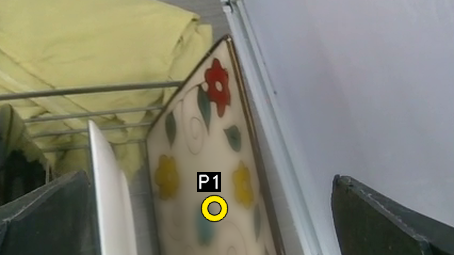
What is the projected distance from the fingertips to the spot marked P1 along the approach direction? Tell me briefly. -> 89 mm in the pointing direction.
